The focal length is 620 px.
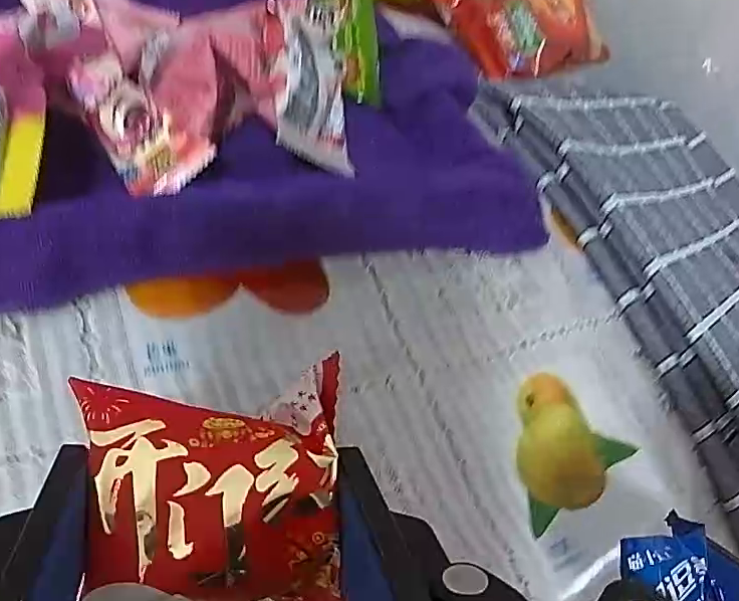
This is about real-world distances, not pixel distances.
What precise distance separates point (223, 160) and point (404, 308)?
10.4cm

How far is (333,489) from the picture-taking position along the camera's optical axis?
11.0 centimetres

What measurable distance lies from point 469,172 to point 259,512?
0.698 feet

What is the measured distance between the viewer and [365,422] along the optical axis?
227 mm

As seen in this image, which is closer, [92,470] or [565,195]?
[92,470]

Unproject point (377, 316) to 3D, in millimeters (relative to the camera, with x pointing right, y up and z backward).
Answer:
(3, -6, -258)

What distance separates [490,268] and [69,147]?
20.6 cm

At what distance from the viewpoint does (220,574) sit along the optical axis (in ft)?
0.325

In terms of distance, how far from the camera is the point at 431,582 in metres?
0.081

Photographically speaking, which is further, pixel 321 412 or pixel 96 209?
pixel 96 209

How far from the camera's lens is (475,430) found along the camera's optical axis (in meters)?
0.246

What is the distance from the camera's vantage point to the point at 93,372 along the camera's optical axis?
0.192m

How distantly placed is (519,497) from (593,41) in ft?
1.425

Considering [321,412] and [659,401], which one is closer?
[321,412]

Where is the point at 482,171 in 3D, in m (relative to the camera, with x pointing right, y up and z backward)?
(0.055, 0.060, -0.286)

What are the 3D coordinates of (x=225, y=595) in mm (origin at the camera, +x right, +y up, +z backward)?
(-24, -53, -100)

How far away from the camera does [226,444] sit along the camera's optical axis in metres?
0.107

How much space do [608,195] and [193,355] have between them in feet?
0.824

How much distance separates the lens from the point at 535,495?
23.9cm

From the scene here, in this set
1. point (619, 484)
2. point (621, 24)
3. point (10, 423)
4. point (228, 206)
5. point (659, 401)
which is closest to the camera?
point (10, 423)

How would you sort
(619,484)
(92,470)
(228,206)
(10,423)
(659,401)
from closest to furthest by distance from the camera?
(92,470) < (10,423) < (228,206) < (619,484) < (659,401)

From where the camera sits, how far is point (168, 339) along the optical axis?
211mm

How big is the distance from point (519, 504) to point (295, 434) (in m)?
0.152
